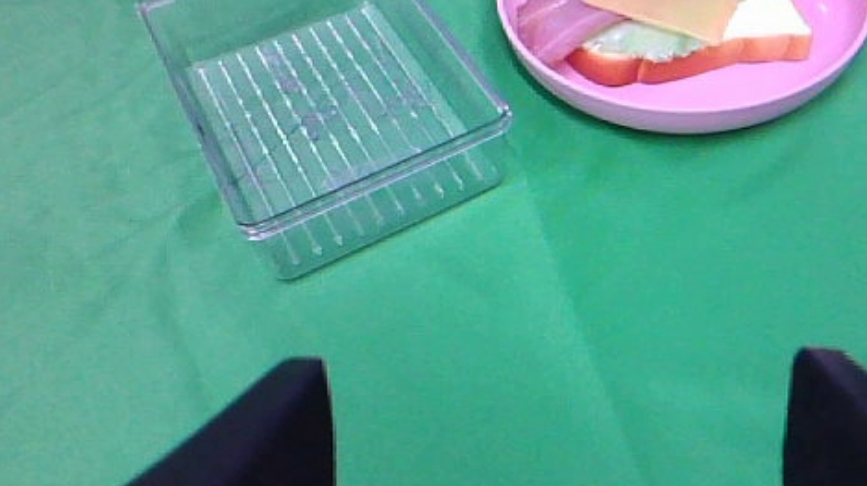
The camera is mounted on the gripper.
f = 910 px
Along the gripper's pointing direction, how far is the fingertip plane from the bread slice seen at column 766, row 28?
39.3 centimeters

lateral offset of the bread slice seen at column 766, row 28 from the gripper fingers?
Right 12.2 centimeters

